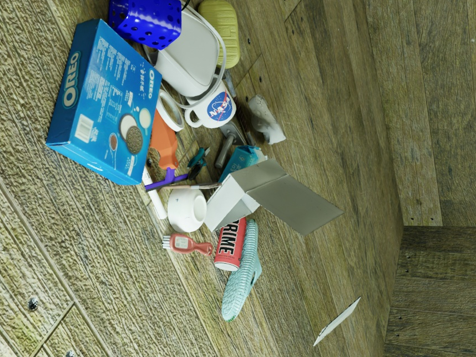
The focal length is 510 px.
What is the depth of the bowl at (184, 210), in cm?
112.1
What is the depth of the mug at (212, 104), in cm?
118.3
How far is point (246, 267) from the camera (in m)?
1.256
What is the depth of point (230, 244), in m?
1.248
